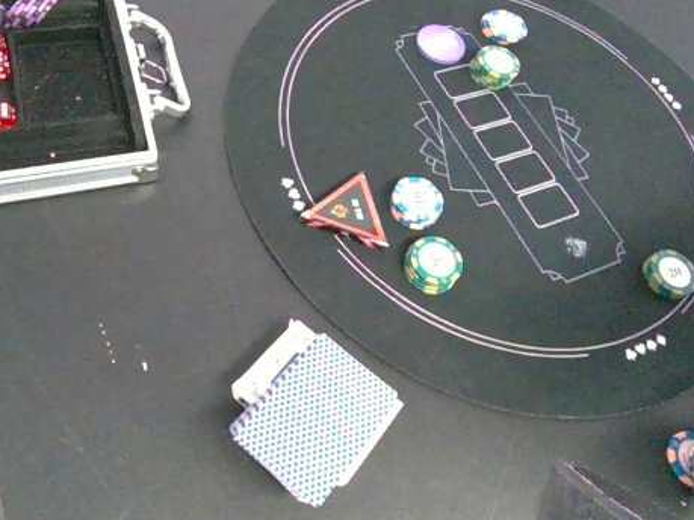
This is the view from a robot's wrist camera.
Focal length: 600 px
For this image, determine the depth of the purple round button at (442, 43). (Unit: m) 0.556 m.
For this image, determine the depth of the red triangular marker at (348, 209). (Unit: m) 0.450 m.
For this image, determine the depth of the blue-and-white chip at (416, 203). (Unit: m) 0.457 m.
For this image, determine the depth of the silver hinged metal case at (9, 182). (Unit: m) 0.404 m.
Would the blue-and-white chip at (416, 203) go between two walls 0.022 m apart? No.
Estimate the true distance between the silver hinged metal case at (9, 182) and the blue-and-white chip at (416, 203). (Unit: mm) 296 mm.
